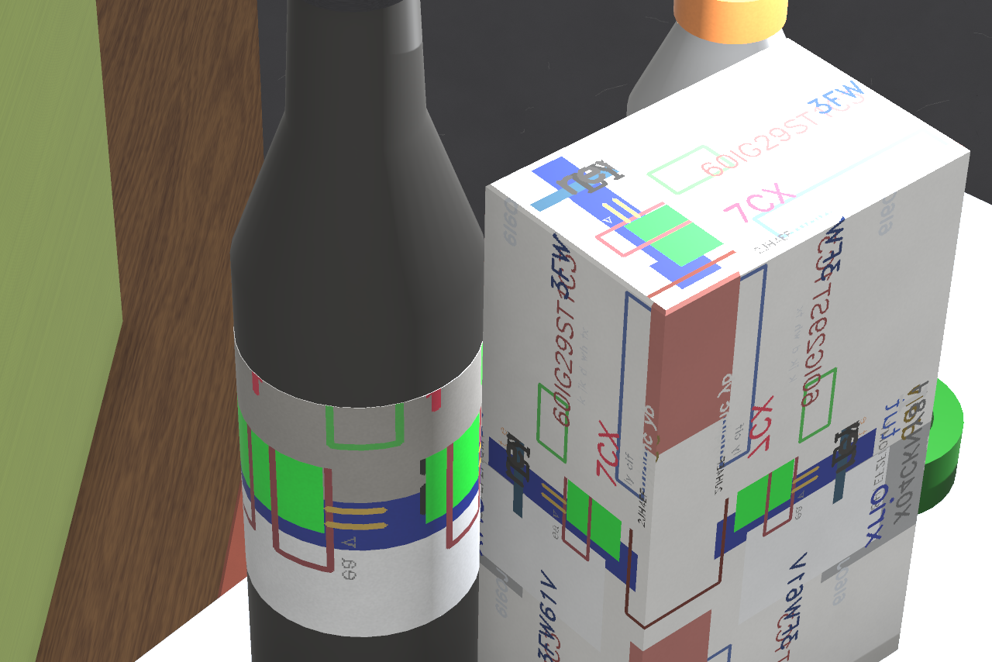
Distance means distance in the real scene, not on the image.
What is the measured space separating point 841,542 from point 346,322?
0.485ft

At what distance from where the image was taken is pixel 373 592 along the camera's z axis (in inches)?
28.26

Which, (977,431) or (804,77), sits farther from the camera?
(977,431)

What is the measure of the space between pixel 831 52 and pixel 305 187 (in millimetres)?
1190

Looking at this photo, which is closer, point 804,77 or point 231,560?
point 804,77

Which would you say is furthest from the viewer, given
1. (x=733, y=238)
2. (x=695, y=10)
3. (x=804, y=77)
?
(x=695, y=10)

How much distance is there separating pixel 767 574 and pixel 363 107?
0.527 ft

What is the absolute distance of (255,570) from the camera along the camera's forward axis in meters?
0.735

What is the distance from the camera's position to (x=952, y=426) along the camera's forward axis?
824mm

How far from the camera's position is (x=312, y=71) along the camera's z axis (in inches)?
25.25

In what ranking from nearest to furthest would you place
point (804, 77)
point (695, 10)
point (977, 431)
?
point (804, 77) → point (695, 10) → point (977, 431)

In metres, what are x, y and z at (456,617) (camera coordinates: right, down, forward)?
(-0.010, 0.072, 0.740)

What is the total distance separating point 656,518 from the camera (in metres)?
0.668

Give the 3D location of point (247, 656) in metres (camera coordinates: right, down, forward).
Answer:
(-0.066, 0.086, 0.777)

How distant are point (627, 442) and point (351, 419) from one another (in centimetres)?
6.7

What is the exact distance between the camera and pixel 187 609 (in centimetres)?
282.2

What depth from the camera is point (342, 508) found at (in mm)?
700

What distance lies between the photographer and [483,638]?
0.754 meters

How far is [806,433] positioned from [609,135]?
0.085m

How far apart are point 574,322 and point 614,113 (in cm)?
120.2

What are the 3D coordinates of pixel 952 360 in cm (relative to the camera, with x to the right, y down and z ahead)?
(13.6, 0.9, 87.6)

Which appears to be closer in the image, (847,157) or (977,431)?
(847,157)

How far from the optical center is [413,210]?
66.0 cm
